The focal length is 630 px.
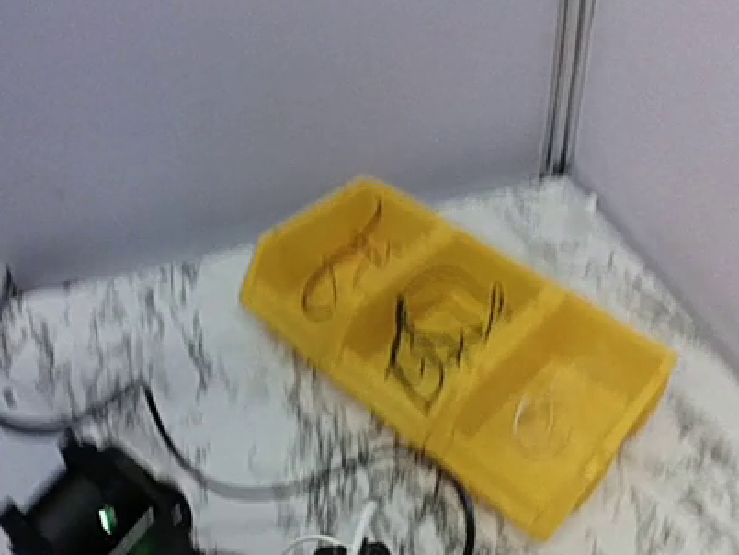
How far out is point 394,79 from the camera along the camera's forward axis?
70.6 cm

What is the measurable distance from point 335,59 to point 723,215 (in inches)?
17.39

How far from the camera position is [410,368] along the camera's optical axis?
56.9 cm

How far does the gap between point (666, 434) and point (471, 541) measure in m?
0.200

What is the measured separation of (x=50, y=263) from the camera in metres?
0.721

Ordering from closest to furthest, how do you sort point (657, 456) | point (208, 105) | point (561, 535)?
point (561, 535), point (657, 456), point (208, 105)

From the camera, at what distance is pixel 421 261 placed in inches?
22.07

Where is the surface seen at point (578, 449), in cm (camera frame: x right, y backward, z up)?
(17.4, -49.8, -14.4)

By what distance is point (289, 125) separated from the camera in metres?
0.704

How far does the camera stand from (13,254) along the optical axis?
0.696 m

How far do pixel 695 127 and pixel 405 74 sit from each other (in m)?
0.329

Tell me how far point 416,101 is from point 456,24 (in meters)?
0.105

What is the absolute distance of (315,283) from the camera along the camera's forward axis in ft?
2.147

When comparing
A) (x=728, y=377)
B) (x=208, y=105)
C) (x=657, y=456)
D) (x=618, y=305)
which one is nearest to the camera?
(x=657, y=456)

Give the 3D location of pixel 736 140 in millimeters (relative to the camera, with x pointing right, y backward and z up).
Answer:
(345, -518, 124)

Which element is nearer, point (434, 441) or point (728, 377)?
point (434, 441)

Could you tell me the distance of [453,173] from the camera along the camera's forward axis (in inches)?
32.10

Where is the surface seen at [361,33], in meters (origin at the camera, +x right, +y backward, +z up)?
(-0.008, -0.657, 0.265)

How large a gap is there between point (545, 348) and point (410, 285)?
0.132 meters

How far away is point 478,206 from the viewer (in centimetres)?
74.5

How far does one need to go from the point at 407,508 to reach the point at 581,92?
55.8 centimetres

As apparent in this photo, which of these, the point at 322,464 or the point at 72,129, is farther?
the point at 72,129

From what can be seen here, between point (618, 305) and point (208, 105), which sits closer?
point (618, 305)
